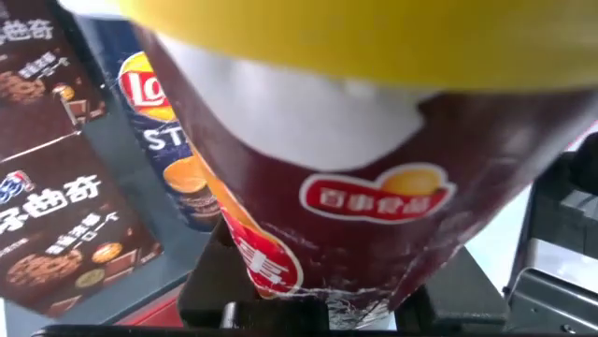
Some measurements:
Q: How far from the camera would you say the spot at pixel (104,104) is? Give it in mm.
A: roughly 298 mm
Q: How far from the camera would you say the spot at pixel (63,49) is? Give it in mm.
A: roughly 246 mm
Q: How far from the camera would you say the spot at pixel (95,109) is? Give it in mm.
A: roughly 293 mm
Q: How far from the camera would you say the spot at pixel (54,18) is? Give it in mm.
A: roughly 233 mm
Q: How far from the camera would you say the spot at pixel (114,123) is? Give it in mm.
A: roughly 311 mm
